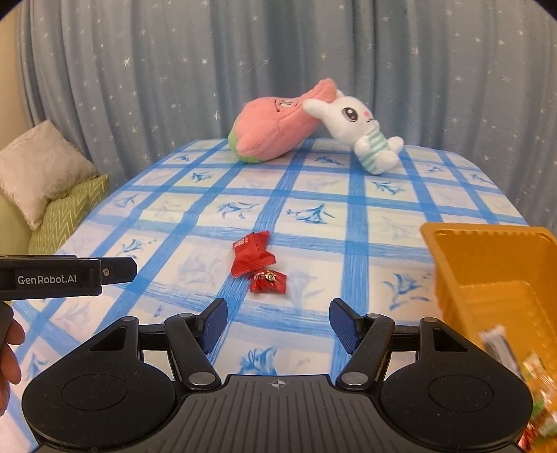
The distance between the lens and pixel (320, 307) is 232mm.
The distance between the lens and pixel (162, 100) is 697mm.
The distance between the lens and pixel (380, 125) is 610mm.
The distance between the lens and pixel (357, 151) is 407mm.
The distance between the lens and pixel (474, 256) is 211mm.
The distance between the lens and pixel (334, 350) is 196mm.
